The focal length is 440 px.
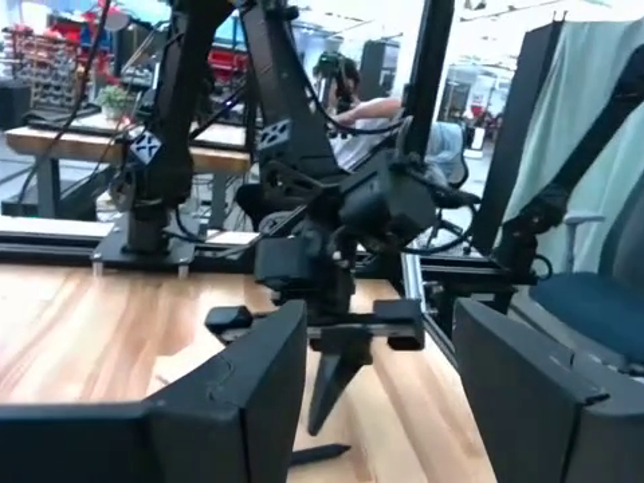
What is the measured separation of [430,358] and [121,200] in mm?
453

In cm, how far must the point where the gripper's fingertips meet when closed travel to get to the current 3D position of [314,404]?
24.5

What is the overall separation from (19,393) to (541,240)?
756mm

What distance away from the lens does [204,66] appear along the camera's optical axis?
56.8 cm

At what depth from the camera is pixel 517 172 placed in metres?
2.917

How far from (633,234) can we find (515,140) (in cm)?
144.1

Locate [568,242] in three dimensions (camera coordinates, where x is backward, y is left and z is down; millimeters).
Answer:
(-1803, -1061, 2)

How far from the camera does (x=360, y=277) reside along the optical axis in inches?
26.98

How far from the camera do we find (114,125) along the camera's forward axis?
1921 millimetres

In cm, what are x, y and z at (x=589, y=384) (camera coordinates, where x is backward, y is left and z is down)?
(-6.1, -4.0, 2.1)

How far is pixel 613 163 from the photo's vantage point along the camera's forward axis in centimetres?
232.5

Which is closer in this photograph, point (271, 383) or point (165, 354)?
point (271, 383)

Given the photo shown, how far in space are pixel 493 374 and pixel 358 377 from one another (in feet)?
1.252

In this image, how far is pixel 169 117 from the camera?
0.565m

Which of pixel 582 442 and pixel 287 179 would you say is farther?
pixel 287 179

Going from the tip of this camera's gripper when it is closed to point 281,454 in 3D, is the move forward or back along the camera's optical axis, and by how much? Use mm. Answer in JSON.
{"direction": "back", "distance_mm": 30}

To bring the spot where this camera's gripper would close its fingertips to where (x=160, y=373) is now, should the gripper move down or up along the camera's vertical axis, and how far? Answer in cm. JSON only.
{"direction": "down", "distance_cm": 10.5}

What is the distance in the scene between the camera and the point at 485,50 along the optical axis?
3698 mm

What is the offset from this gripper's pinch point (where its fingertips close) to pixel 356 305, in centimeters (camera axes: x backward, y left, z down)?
(-48.8, -3.1, 6.7)

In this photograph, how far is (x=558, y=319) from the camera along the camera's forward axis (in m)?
1.540

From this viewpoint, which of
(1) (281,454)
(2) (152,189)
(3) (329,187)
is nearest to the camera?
(1) (281,454)

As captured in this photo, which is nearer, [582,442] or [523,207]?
[582,442]

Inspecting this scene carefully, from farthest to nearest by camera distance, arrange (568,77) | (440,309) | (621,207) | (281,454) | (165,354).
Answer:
(568,77), (621,207), (440,309), (165,354), (281,454)

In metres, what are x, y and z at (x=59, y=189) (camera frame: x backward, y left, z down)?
(-1.630, 0.951, -0.188)

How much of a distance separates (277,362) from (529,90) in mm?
3255

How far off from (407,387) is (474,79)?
3.841 m

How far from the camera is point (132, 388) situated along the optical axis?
0.392 metres
